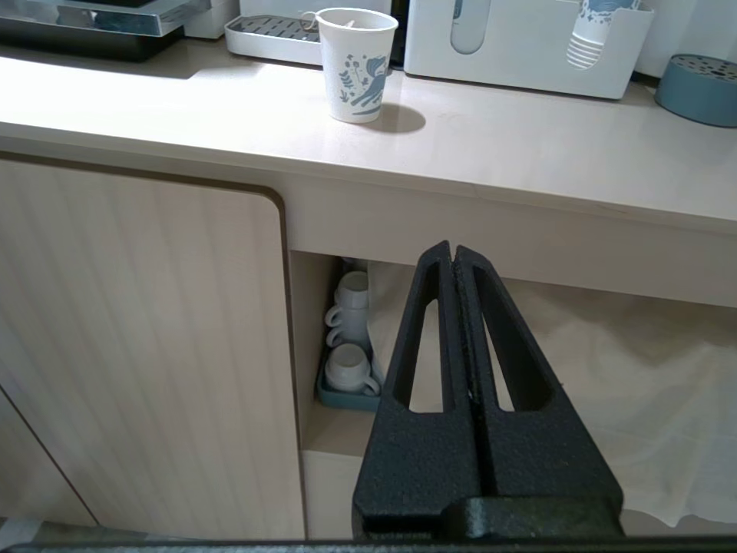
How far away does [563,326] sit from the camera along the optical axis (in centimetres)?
70.9

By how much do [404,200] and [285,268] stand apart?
147 millimetres

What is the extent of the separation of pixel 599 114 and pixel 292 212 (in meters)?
0.380

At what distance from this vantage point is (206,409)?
695 mm

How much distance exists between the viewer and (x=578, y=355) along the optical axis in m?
0.702

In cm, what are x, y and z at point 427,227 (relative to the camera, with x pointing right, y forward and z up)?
(5.6, 46.8, 4.6)

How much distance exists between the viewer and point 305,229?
494 millimetres

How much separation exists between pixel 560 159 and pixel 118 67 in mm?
477

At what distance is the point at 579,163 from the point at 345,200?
228 millimetres

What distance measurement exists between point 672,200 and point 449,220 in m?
0.201

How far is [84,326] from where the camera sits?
609mm

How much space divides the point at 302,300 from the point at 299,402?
0.523 ft

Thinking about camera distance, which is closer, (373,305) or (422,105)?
(422,105)

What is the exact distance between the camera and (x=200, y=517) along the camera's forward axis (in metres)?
0.938

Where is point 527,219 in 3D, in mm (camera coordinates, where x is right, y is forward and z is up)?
(144, 444, 52)

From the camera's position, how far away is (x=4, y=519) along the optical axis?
1.063 m

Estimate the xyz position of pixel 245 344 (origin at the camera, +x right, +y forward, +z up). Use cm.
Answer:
(-14.1, 59.3, -7.8)

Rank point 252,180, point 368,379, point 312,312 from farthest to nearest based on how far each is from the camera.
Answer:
point 368,379
point 312,312
point 252,180

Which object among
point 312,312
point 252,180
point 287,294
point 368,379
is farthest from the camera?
point 368,379

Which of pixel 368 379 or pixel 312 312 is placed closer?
pixel 312 312

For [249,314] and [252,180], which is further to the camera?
[249,314]

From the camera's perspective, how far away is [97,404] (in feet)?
2.360

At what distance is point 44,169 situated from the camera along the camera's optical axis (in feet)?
1.546
